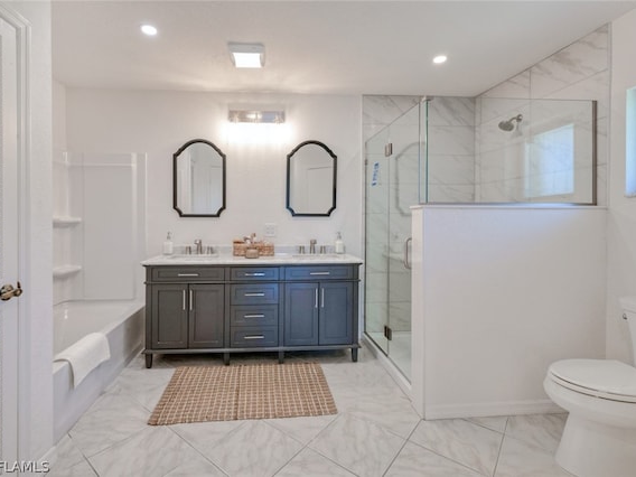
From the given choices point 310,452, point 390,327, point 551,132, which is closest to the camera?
point 310,452

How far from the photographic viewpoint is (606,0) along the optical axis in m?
2.04

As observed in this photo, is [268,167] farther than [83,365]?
Yes

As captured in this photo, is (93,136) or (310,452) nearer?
(310,452)

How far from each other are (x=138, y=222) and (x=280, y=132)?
1496mm

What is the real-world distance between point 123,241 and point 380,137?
7.95 feet

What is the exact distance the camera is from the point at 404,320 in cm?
280

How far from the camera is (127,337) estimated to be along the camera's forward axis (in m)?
3.00

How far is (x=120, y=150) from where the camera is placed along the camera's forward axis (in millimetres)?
3459

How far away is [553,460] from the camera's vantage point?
1787mm

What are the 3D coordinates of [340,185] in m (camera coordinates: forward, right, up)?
(3.62, 0.22, 0.50)

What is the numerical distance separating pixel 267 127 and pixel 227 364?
2.06 meters

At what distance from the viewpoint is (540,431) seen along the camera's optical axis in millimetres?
2042

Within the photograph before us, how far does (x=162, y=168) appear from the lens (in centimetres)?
350

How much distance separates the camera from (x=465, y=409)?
2182mm

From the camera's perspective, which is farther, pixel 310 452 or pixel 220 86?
pixel 220 86

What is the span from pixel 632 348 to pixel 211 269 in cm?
267

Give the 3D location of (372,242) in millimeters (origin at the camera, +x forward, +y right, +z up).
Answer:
(3527, 496, -35)

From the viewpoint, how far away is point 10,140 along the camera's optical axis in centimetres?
151

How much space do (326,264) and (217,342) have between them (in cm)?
101

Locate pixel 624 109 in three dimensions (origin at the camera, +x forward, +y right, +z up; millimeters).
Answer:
(2171, 1746, 737)

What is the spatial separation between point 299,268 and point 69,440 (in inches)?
67.1

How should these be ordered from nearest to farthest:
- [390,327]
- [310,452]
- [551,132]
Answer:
[310,452] < [551,132] < [390,327]
